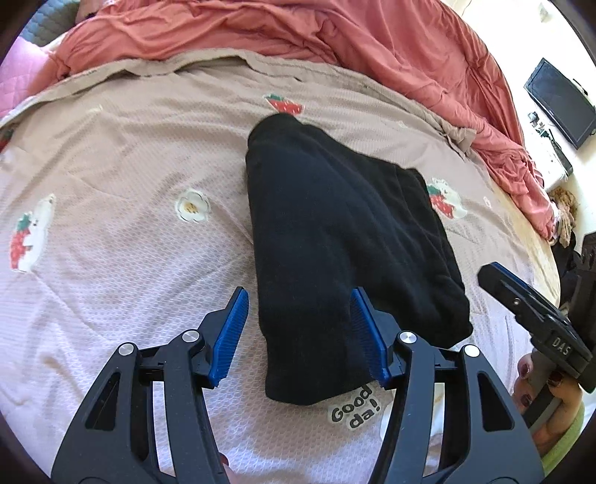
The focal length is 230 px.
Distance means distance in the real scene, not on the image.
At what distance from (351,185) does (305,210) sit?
0.182 feet

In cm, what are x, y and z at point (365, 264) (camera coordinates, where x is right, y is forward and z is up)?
(4.6, 15.0, -1.8)

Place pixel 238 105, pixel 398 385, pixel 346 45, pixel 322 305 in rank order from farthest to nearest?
pixel 346 45
pixel 238 105
pixel 322 305
pixel 398 385

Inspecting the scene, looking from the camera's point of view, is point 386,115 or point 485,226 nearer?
point 485,226

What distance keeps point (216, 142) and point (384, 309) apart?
0.24m

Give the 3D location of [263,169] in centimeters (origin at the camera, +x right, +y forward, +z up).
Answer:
(-2.8, 17.7, 5.5)

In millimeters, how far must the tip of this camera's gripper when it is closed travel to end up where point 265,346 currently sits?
54

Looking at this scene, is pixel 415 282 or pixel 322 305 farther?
pixel 415 282

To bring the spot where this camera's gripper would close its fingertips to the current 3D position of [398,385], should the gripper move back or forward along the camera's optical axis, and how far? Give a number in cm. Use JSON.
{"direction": "back", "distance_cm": 7.0}

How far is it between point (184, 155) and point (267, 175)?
0.12 metres

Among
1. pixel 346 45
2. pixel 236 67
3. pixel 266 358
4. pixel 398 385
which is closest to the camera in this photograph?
pixel 398 385

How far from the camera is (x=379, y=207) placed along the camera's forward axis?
182 mm

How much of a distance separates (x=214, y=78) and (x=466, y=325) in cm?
47.6

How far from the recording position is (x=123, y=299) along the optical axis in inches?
5.32

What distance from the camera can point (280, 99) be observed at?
31.6 cm

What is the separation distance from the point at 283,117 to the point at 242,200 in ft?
0.32

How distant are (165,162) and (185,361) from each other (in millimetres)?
215

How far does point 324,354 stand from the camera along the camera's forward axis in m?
0.12

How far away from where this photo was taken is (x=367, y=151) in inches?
12.42

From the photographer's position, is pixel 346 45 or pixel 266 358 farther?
pixel 346 45

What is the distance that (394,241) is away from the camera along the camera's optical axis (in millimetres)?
170

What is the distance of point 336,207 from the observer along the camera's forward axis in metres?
0.16

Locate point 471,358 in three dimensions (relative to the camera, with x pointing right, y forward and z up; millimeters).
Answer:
(62, 56, -43)

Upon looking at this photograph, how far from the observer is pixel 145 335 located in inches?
5.06

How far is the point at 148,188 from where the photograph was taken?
186 mm

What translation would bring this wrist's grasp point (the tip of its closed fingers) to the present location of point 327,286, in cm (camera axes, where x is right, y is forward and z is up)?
(1.8, 0.2, 0.6)

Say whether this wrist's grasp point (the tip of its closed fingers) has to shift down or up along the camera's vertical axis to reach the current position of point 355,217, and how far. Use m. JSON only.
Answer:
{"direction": "up", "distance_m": 0.049}
